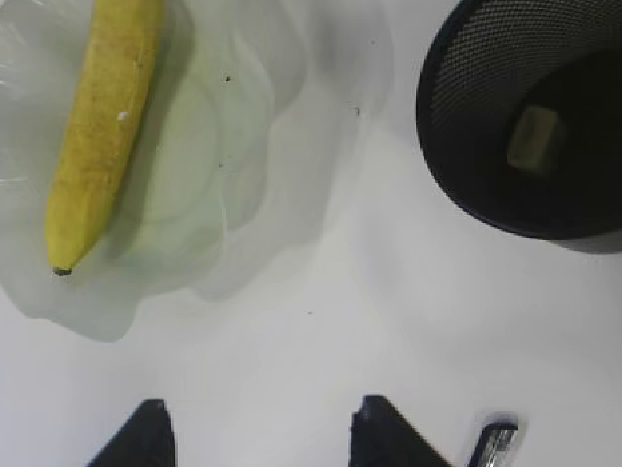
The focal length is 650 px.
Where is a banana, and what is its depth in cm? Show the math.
Location: (102, 118)
Edge pixels: (69, 120), (137, 135)
Size in the image = √((137 − 69)² + (135 − 120)²) = 70 px
Actual size ≈ 3.8 cm
Depth = focal length × actual size ÷ size in the image = 650 × 3.8 ÷ 70 = 35.3 cm
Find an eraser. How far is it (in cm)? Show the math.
Location: (533, 134)
Edge pixels: (525, 171), (547, 108)
Size in the image = √((547 − 525)² + (171 − 108)²) = 67 px
Actual size ≈ 2.4 cm
Depth = focal length × actual size ÷ size in the image = 650 × 2.4 ÷ 67 = 23.3 cm
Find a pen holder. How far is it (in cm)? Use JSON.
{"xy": [562, 118], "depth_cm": 26.4}
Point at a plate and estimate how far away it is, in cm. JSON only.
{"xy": [222, 184], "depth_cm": 36.4}
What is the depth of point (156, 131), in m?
0.39
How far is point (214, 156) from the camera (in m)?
0.37
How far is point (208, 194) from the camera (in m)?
0.37
